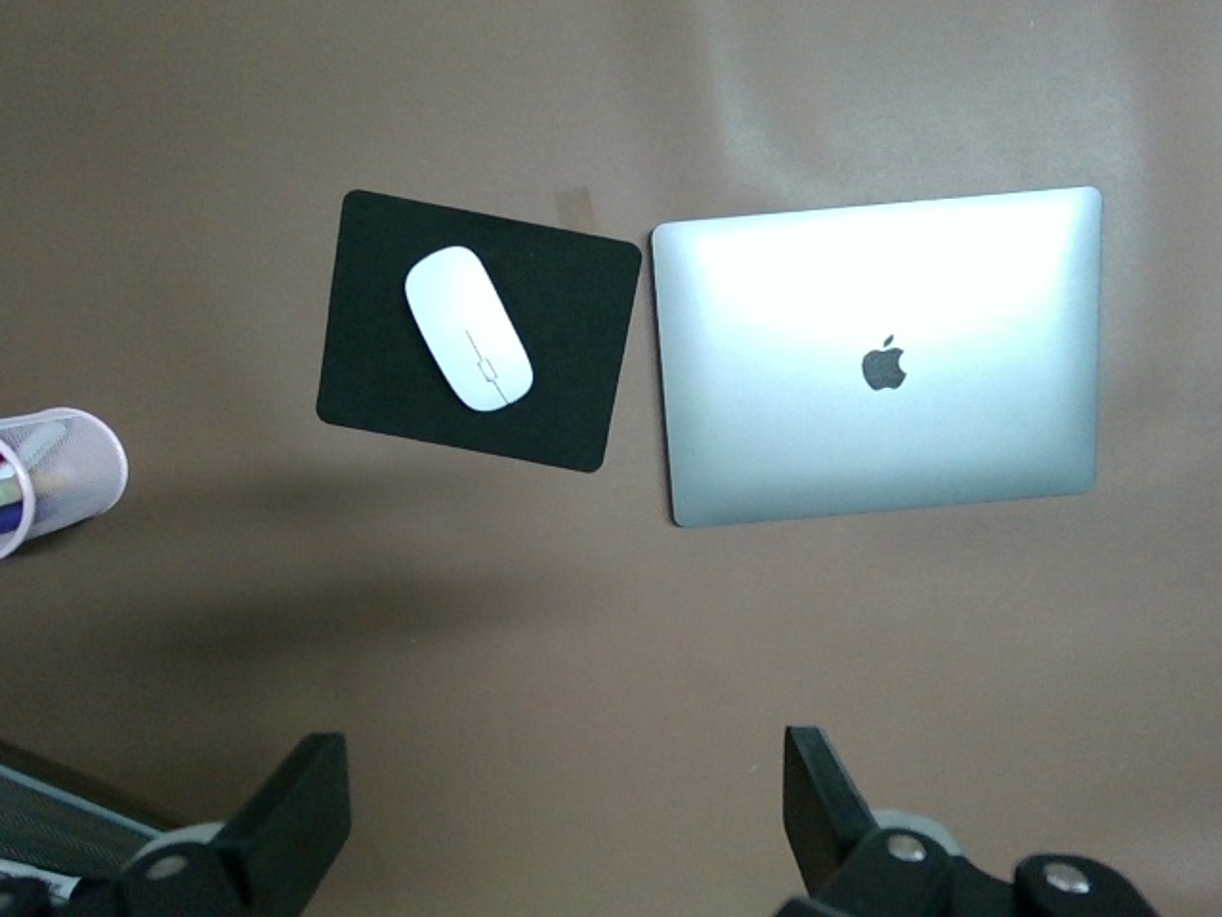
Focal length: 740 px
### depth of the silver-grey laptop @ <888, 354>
51.0cm

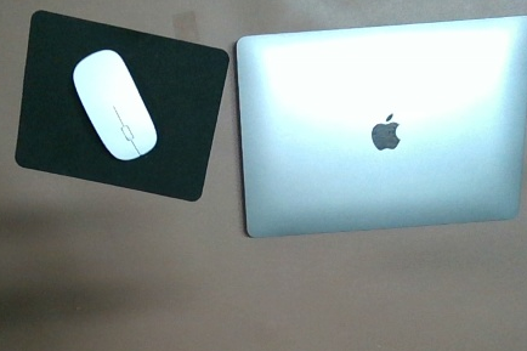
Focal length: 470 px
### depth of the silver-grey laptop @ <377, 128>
49.6cm

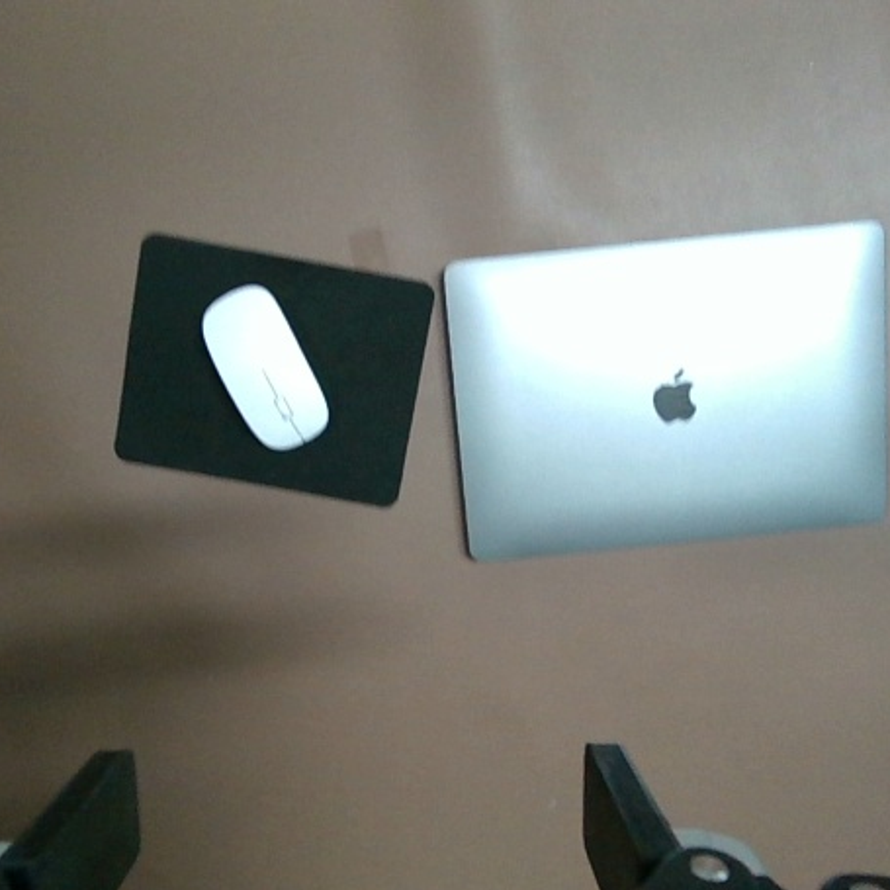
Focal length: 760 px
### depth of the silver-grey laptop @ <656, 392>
53.0cm

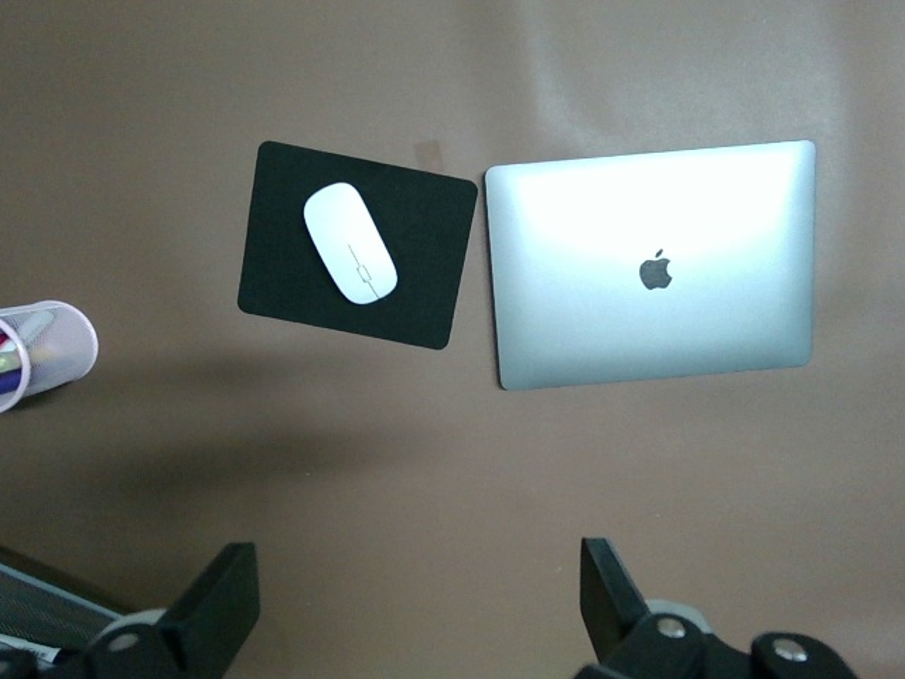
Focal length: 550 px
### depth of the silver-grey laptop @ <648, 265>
51.3cm

